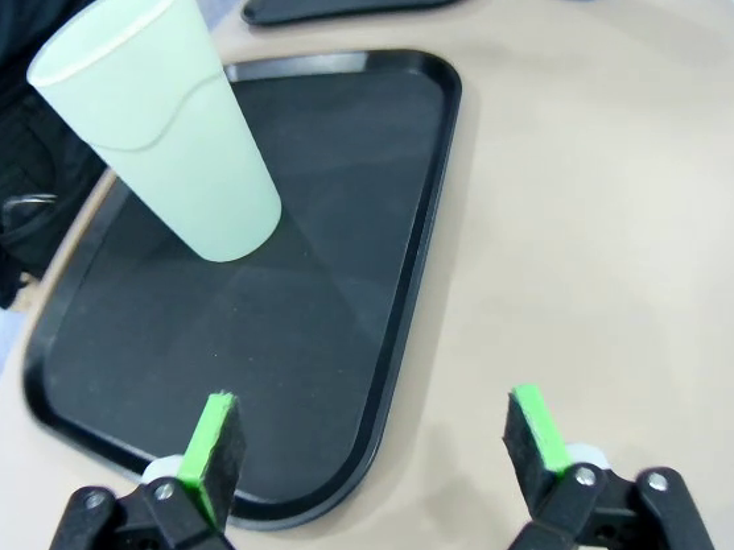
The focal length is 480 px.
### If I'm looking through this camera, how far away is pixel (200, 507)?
9.6 cm

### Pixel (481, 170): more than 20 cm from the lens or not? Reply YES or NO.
YES

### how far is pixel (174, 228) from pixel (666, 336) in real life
27.0 cm

